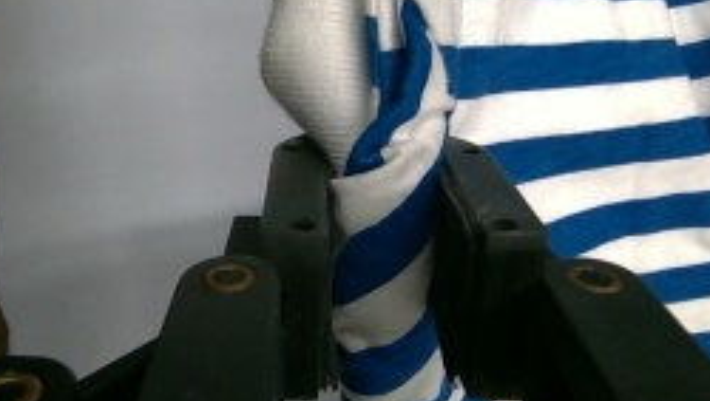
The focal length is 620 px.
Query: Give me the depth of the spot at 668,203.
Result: 14.3 cm
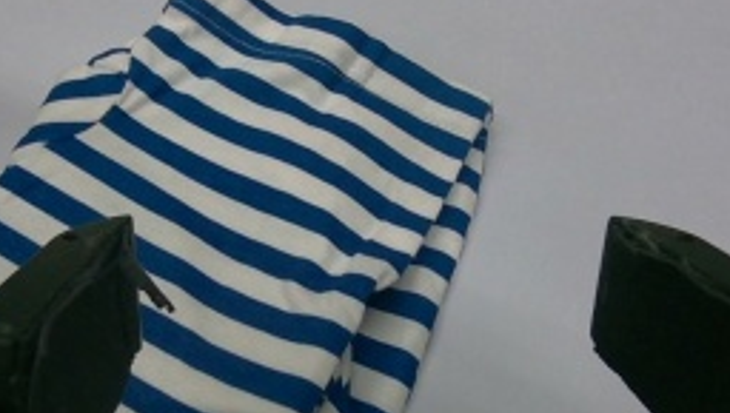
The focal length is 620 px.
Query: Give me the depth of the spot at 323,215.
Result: 19.7 cm
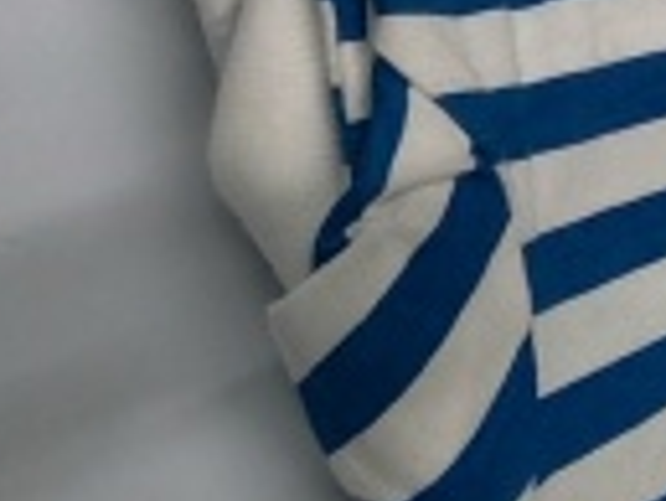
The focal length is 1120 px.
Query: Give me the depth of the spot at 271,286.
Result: 15.1 cm
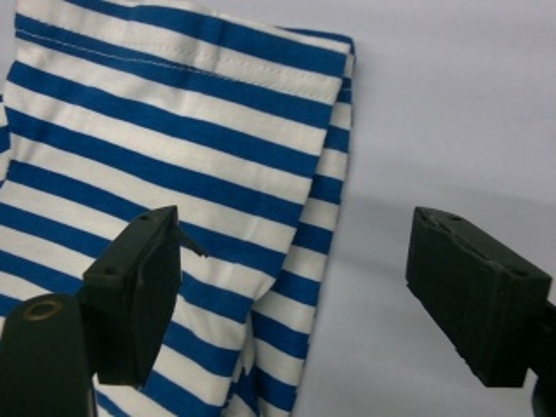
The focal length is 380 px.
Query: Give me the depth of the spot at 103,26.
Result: 14.0 cm
